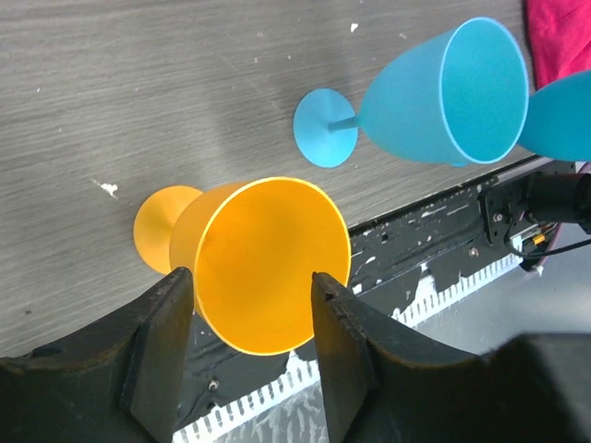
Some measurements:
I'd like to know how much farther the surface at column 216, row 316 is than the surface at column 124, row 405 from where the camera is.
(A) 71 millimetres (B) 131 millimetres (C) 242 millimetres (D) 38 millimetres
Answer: (B) 131 millimetres
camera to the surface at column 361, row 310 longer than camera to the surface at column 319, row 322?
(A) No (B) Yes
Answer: (A) No
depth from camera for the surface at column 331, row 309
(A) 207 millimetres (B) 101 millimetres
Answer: (B) 101 millimetres
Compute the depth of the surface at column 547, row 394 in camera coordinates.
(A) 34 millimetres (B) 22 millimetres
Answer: (A) 34 millimetres
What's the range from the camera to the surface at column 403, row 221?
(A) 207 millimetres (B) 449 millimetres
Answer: (B) 449 millimetres
